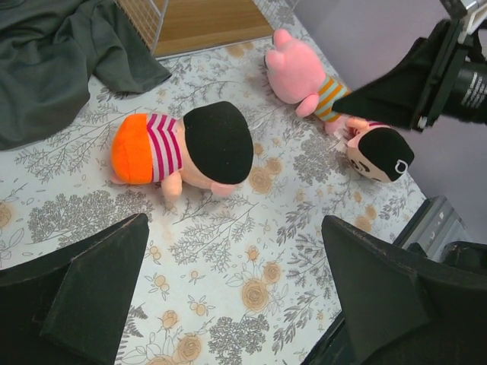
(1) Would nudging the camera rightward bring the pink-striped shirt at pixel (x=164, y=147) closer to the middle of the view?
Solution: no
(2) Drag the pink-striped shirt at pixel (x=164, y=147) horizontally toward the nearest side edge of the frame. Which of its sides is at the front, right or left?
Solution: left
